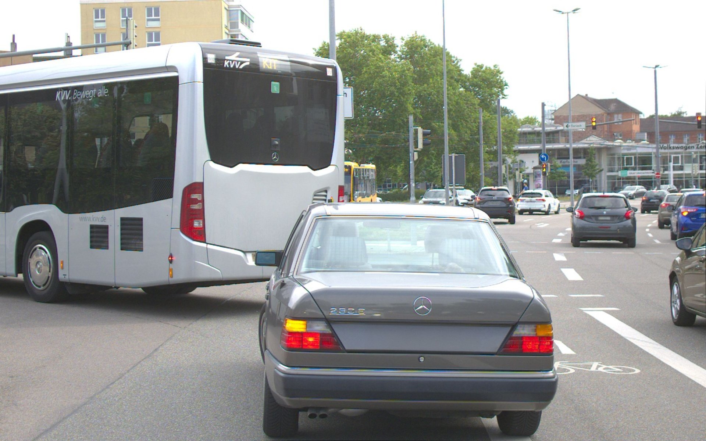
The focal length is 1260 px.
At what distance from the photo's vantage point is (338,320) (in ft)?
21.4

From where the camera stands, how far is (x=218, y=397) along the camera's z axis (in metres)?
9.32

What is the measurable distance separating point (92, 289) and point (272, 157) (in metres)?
3.25

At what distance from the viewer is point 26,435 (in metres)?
7.81

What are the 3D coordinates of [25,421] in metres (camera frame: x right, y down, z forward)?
(-2.14, 1.34, 8.27)

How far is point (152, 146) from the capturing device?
17548 millimetres

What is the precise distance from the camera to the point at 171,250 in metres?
14.6

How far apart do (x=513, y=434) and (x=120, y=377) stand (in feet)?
13.2

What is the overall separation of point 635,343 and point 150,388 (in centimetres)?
538

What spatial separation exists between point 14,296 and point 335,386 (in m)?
11.8

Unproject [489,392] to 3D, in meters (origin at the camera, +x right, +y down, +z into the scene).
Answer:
(0.72, 0.91, 6.53)

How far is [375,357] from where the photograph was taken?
655cm

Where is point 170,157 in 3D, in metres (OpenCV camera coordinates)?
(-2.15, -0.70, 15.02)

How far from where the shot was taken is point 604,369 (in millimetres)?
10880

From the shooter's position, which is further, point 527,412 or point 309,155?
point 309,155

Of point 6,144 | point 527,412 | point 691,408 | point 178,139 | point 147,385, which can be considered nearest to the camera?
point 527,412

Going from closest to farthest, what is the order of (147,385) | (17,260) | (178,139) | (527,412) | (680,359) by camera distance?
(527,412)
(147,385)
(680,359)
(178,139)
(17,260)

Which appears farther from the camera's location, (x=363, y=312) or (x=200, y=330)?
(x=200, y=330)

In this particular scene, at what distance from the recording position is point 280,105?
1470 cm

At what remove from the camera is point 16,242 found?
1708 cm

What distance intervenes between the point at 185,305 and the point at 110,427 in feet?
26.9

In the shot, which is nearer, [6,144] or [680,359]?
[680,359]

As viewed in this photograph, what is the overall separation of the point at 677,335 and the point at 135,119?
30.0 ft
